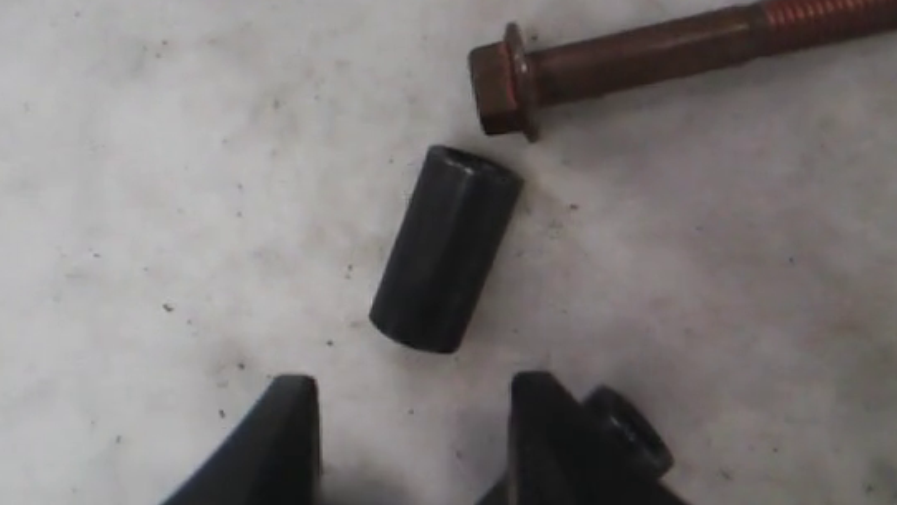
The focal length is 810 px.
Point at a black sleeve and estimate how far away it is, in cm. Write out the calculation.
Position in the image: (449, 247)
Edges: (410, 347), (480, 156)
Apparent size = sqrt((480 - 410)**2 + (347 - 156)**2) = 203 px
True size ~ 3.5 cm
Depth = focal length * true size / apparent size = 810 * 3.5 / 203 = 14.0 cm
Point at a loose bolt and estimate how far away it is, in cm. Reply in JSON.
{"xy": [697, 47], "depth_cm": 13.0}
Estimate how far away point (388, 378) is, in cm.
15.7
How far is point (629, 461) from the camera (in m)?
0.09
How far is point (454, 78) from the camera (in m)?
0.15
